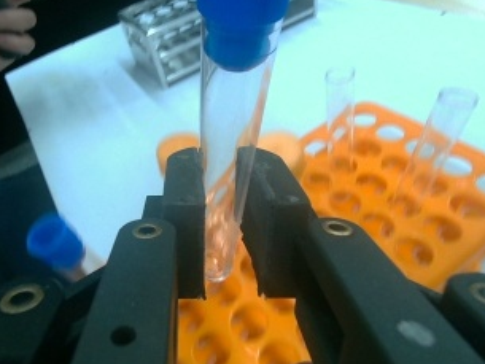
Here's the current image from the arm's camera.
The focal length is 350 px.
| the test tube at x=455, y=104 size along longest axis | 7 centimeters |
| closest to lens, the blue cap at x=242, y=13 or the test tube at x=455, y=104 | The blue cap |
